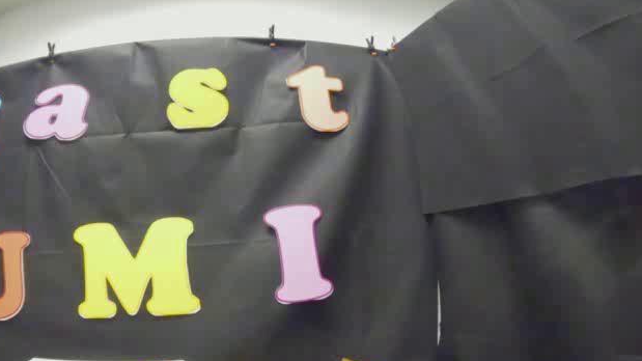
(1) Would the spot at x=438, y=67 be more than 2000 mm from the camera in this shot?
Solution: no
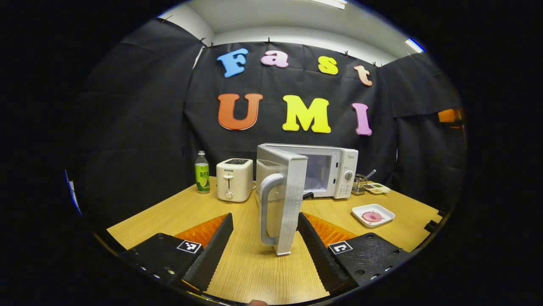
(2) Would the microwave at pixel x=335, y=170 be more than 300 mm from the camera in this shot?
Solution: yes
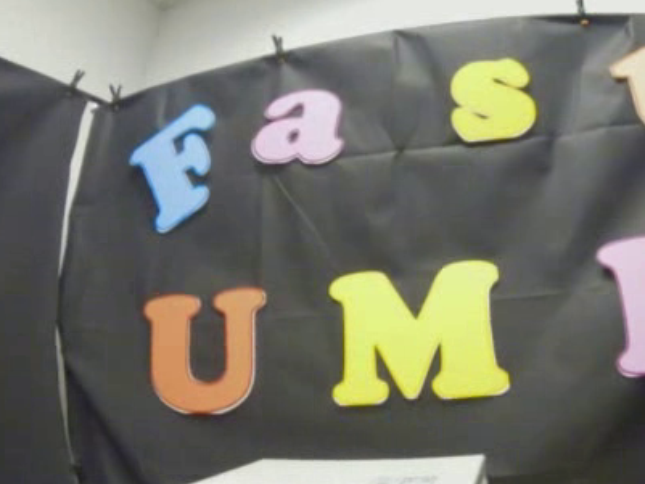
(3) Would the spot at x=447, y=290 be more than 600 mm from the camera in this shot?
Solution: yes
